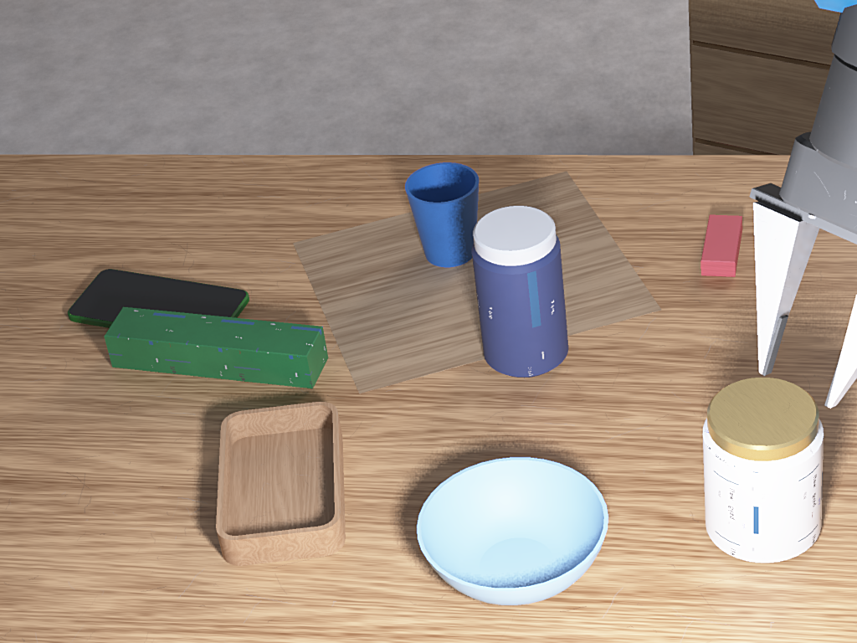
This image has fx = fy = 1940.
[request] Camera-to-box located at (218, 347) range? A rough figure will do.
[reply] around 1.7 metres
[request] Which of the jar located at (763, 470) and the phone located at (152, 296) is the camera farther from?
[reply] the phone
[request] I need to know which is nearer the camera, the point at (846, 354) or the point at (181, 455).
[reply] the point at (846, 354)
